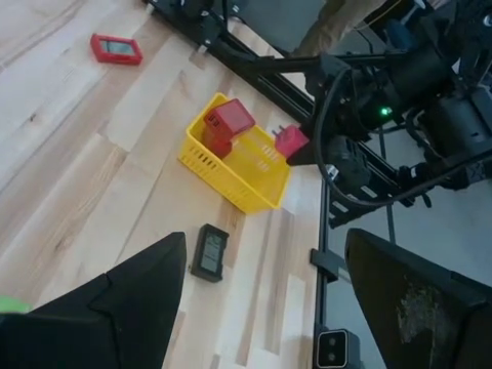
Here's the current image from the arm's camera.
Left/right offset of the pink plug near [290, 142] with respect to the end effector? Report lengths in cm. Reply in plain English.
5.4 cm right to line up with the pink plug near [290, 142].
How far in front of the tool tip does the pink plug near [290, 142] sit along the gripper's axis, ignoring sideways offset? Report lengths in cm. Reply in plain English.
33.2 cm.
